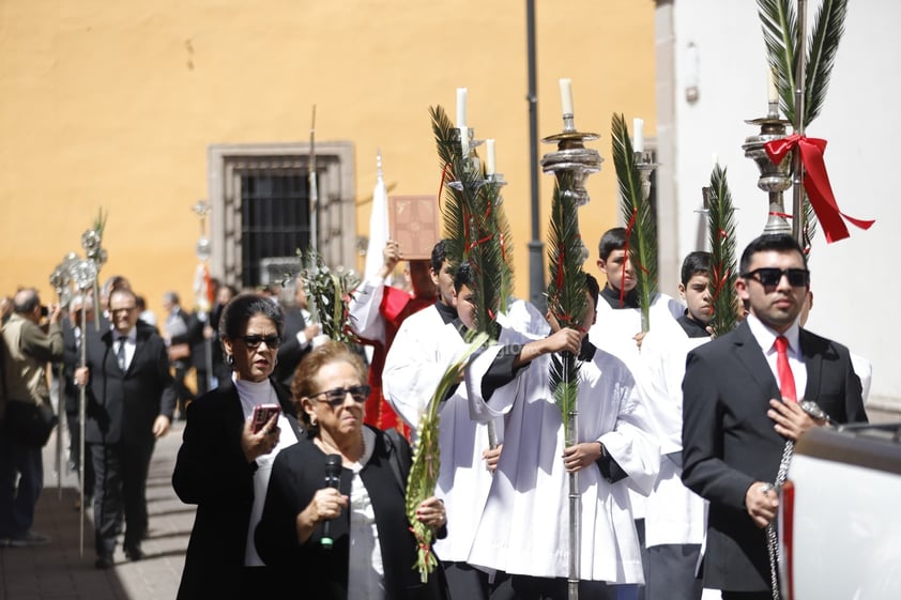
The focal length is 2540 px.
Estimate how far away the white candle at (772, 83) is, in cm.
1065.8
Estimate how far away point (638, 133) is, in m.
11.725
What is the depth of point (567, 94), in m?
10.200
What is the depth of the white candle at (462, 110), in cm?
1083.2
